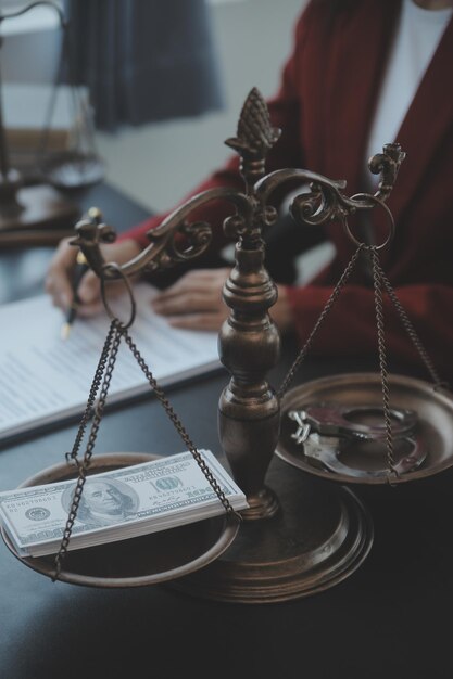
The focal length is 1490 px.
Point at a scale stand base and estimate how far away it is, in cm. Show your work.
Pixel: (288, 546)
Opposite edges: (194, 596), (360, 504)
Span in the image = √((360 − 194)² + (596 − 504)²) = 190 px
Real span ≈ 11.8 cm
Distance = focal length × real span ÷ span in the image = 1490 × 11.8 ÷ 190 = 92.5 cm
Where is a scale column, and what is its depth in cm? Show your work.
Pixel: (249, 378)
Opposite edges: (242, 239), (251, 519)
Span in the image = √((251 − 242)² + (519 − 239)²) = 280 px
Real span ≈ 17.1 cm
Distance = focal length × real span ÷ span in the image = 1490 × 17.1 ÷ 280 = 91.0 cm
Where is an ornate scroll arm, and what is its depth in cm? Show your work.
Pixel: (160, 235)
Opposite edges: (86, 257), (251, 209)
Span in the image = √((251 − 86)² + (257 − 209)²) = 172 px
Real span ≈ 9.6 cm
Distance = focal length × real span ÷ span in the image = 1490 × 9.6 ÷ 172 = 83.2 cm
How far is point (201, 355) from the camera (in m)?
1.219
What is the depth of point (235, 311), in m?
0.893
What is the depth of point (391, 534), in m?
0.968
